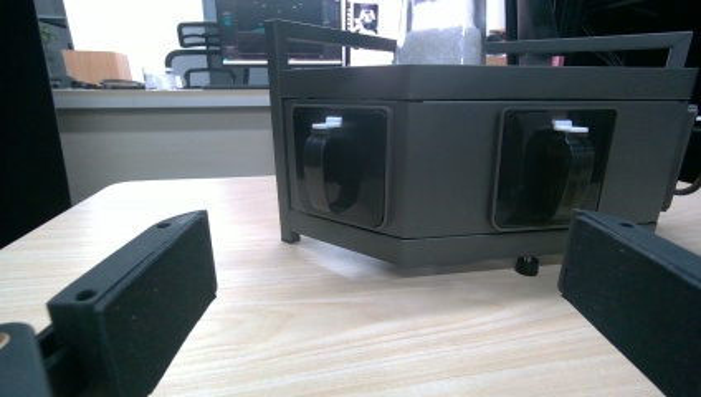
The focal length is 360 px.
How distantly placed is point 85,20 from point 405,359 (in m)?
4.707

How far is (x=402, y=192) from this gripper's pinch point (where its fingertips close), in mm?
43

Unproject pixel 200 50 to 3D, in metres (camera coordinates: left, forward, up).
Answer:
(0.929, 2.218, 0.923)

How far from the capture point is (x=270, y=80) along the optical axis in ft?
0.611

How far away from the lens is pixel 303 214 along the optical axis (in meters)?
0.197

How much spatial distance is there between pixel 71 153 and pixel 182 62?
1.067 m

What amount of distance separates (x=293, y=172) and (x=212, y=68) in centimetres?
234.3

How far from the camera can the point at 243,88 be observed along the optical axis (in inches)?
64.41

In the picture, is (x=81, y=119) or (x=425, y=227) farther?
(x=81, y=119)

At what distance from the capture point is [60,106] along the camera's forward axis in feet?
4.532

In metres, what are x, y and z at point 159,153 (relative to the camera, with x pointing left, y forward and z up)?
(0.815, 1.526, 0.197)

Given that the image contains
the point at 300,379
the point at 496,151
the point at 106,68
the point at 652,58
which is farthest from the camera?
the point at 106,68

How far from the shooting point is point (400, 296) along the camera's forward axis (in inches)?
6.24

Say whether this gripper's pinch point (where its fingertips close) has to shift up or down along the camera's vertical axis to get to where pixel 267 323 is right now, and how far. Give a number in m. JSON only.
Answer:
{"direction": "down", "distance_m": 0.041}

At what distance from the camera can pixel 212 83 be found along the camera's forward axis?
2311 millimetres

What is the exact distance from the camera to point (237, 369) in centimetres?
11.5

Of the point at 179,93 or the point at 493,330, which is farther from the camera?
the point at 179,93

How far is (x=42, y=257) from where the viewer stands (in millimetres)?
206

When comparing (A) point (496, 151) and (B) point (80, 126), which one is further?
(B) point (80, 126)

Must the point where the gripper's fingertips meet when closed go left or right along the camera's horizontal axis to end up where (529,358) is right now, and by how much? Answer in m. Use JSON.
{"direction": "right", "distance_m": 0.051}

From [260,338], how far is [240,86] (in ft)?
5.644

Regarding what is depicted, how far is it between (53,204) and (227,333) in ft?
3.857

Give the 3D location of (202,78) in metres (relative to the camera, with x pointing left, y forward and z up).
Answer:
(0.952, 2.300, 0.775)

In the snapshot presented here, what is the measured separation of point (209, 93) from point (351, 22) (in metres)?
0.803

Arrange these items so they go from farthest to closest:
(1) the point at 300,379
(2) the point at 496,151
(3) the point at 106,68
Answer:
1. (3) the point at 106,68
2. (2) the point at 496,151
3. (1) the point at 300,379

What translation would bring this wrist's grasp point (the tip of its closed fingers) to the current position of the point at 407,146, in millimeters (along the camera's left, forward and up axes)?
(-14, 34, 29)

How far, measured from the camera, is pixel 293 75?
17.7 centimetres
